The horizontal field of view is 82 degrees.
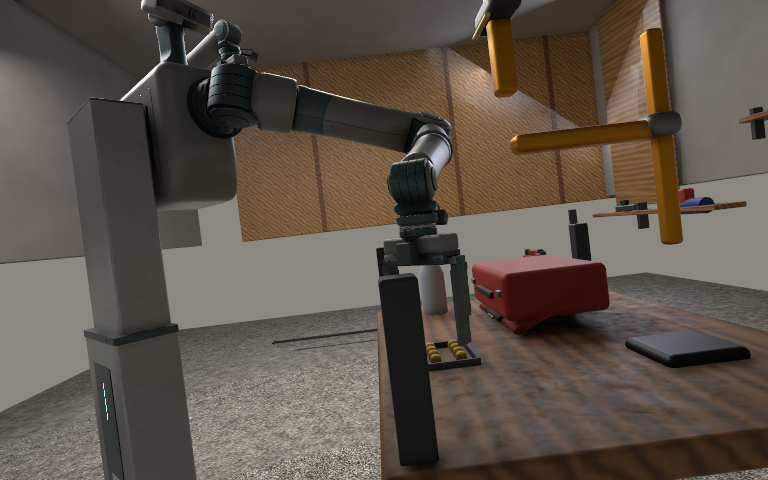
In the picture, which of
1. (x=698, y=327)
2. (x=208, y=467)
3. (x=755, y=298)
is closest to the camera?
(x=698, y=327)

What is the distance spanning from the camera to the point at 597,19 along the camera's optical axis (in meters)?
4.528

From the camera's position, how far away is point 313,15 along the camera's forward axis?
377.7 centimetres

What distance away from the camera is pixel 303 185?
479.6 cm

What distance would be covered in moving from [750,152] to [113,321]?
3.732m

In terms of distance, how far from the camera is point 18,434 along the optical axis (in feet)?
9.862

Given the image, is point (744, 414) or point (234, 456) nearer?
point (744, 414)

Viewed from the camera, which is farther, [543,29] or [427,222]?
[543,29]

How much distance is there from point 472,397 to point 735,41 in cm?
354.3

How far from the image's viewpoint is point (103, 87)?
13.211 feet

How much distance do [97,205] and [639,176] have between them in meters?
4.413

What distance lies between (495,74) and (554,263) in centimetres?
56.3

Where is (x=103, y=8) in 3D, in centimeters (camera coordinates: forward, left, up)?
(330.0, 207.7, 171.4)

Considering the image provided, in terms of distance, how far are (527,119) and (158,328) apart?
4.649 metres

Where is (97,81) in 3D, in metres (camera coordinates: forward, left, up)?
(3.945, 2.535, 1.403)

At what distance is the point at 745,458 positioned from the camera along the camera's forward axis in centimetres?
54.0

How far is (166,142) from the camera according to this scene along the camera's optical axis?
3.074 ft

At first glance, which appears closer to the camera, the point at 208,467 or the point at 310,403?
the point at 208,467

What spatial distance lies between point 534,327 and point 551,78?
173.20 inches

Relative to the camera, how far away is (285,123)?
37.06 inches

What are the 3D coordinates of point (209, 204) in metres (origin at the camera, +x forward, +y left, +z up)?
(1.111, 0.435, 0.088)

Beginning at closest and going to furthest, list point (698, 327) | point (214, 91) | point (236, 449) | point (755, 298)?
point (214, 91), point (698, 327), point (236, 449), point (755, 298)

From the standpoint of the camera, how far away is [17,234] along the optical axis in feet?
9.384
